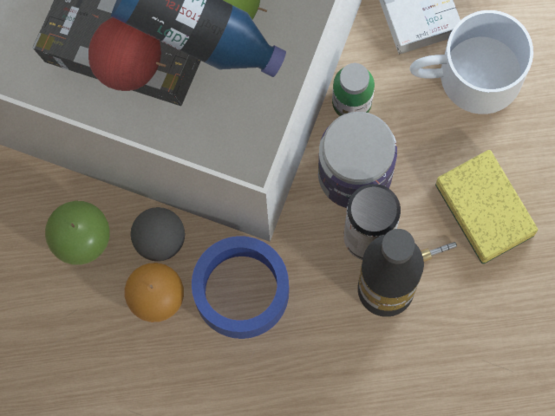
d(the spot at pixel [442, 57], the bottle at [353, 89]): 0.3ft
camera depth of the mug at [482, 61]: 6.0ft
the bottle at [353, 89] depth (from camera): 5.7ft
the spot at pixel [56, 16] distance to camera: 5.9ft
